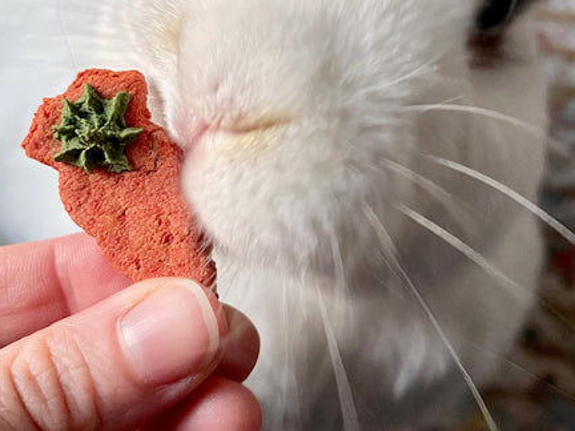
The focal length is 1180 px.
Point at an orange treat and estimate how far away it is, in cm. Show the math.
Pixel: (115, 189)
Opposite edges: (69, 88), (205, 285)
Size in the image = sqrt((205 - 69)^2 + (285 - 88)^2) = 239 px
Physical size: about 3.7 cm
Depth = focal length * physical size / size in the image = 1180 * 3.7 / 239 = 18.3 cm
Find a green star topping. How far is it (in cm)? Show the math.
Pixel: (95, 132)
Opposite edges: (89, 84), (96, 166)
Size in the image = sqrt((96 - 89)^2 + (166 - 84)^2) = 82 px
Physical size: about 1.3 cm
Depth = focal length * physical size / size in the image = 1180 * 1.3 / 82 = 18.7 cm
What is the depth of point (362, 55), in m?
0.176
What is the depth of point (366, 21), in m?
0.178
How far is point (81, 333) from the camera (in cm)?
17.5
